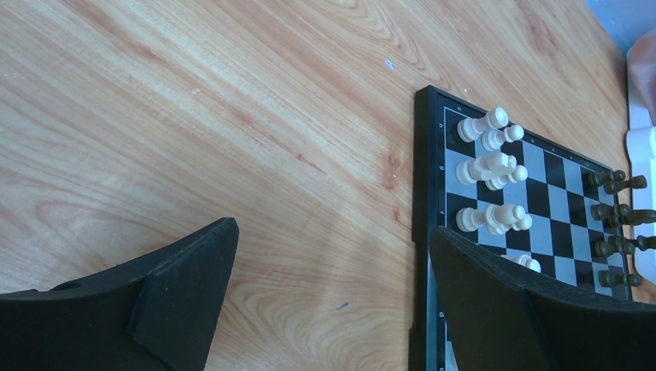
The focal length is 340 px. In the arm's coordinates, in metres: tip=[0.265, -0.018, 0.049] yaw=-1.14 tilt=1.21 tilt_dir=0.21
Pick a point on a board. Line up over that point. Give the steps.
Board: at (554, 195)
Where the gripper would land: (296, 239)
Error right in the picture: about 0.236 m
Error up in the picture: about 0.056 m
Picture right, in the arm's axes = (cos(yaw), sin(yaw)) = (cos(-1.14), sin(-1.14)) = (0.418, -0.909)
Picture up, in the arm's axes = (-sin(yaw), cos(yaw)) = (0.909, 0.418)
Move = error right * picture right + error up * picture up = 0.236 * (0.418, -0.909) + 0.056 * (0.909, 0.418) = (0.150, -0.191) m
Target = tip + move = (0.265, -0.018) + (0.150, -0.191) = (0.415, -0.209) m
Distance to move = sqrt(0.150^2 + (-0.191)^2) = 0.243 m
Lined up before the move (within 0.02 m)? 0.243 >= 0.02, so no
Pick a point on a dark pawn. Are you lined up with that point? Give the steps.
Dark pawn: at (597, 178)
Where the gripper would land: (296, 239)
Error right in the picture: about 0.309 m
Error up in the picture: about 0.083 m
Picture right, in the arm's axes = (cos(yaw), sin(yaw)) = (cos(-1.14), sin(-1.14)) = (0.418, -0.909)
Picture up, in the arm's axes = (-sin(yaw), cos(yaw)) = (0.909, 0.418)
Move = error right * picture right + error up * picture up = 0.309 * (0.418, -0.909) + 0.083 * (0.909, 0.418) = (0.205, -0.246) m
Target = tip + move = (0.265, -0.018) + (0.205, -0.246) = (0.470, -0.264) m
Distance to move = sqrt(0.205^2 + (-0.246)^2) = 0.320 m
Lined up (within 0.02 m)? 0.320 >= 0.02, so no
